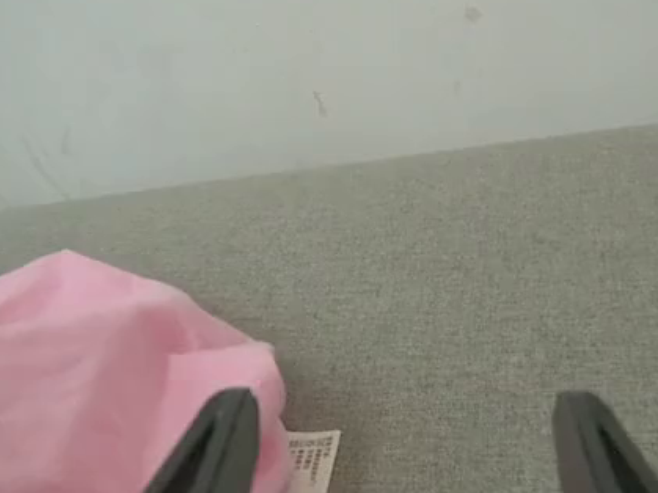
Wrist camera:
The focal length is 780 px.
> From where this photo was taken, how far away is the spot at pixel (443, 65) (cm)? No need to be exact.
56
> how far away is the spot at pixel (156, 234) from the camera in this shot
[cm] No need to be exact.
42
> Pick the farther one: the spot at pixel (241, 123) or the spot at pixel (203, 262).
spot at pixel (241, 123)
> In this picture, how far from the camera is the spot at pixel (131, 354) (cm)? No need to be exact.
23
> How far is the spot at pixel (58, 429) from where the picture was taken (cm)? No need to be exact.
20
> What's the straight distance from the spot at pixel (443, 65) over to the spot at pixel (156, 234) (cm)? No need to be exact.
25
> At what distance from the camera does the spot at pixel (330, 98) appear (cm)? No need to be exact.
60
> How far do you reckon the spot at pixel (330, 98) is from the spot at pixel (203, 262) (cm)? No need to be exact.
26
